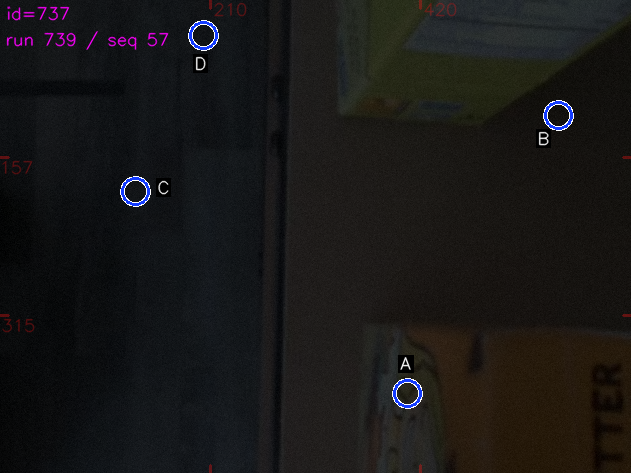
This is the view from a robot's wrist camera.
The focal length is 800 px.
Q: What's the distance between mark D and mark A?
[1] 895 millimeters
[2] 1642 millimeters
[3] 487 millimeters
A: 1
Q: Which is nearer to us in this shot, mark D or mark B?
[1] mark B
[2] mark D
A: 1
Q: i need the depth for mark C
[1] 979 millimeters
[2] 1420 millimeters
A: 1
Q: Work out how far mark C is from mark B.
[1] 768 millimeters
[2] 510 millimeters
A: 1
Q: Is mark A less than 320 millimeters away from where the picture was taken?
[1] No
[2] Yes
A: 2
